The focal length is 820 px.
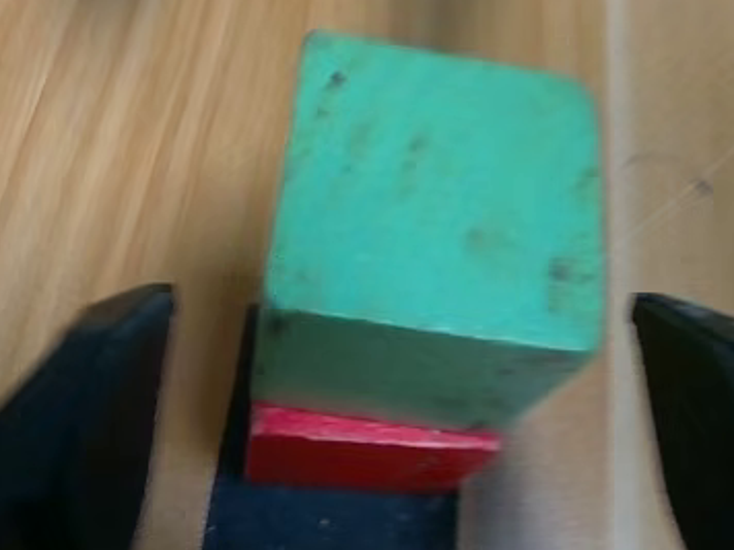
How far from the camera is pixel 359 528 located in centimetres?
15.9

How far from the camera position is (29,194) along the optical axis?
181 millimetres

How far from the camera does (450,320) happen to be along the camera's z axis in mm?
97

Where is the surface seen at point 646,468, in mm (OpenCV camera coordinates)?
(59, 41, 173)

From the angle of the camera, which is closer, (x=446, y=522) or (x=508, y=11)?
(x=446, y=522)

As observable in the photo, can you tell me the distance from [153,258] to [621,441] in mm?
109

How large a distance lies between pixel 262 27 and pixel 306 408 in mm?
122

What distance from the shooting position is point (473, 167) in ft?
0.346

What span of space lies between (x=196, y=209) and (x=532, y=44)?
0.103 metres

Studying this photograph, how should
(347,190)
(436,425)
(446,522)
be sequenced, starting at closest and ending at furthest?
(347,190)
(436,425)
(446,522)

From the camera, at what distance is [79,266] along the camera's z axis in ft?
0.574

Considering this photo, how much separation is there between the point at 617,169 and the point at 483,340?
126 mm

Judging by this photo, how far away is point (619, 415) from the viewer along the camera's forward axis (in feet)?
0.583

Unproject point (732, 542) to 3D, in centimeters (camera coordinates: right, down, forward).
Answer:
(4.2, 3.1, 9.4)

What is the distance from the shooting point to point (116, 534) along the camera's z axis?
9.4 cm

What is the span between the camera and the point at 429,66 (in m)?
0.112

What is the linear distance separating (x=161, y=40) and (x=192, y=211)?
0.167ft

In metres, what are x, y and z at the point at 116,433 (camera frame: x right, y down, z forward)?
(-0.029, 0.018, 0.094)

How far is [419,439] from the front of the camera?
13.0 cm

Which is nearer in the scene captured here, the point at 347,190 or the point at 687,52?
the point at 347,190

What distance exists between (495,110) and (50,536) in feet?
0.245

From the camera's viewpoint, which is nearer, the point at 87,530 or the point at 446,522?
the point at 87,530

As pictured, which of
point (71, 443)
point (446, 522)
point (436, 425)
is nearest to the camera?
point (71, 443)
